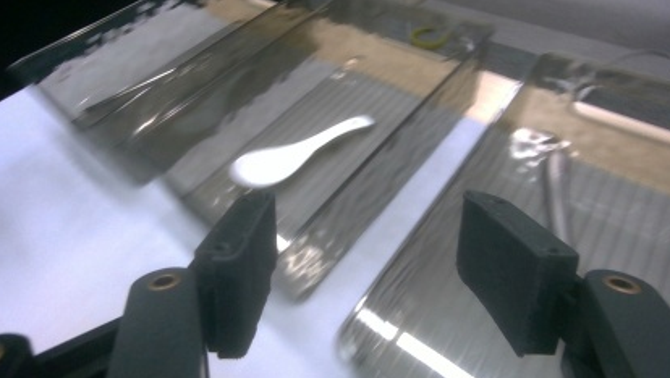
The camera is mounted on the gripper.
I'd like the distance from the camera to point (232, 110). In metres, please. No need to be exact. 0.37
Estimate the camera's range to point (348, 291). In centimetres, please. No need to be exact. 24
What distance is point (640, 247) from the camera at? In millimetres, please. 239
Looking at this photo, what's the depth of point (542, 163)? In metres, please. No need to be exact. 0.29
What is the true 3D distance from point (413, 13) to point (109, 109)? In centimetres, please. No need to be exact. 34
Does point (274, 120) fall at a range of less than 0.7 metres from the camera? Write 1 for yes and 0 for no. 1
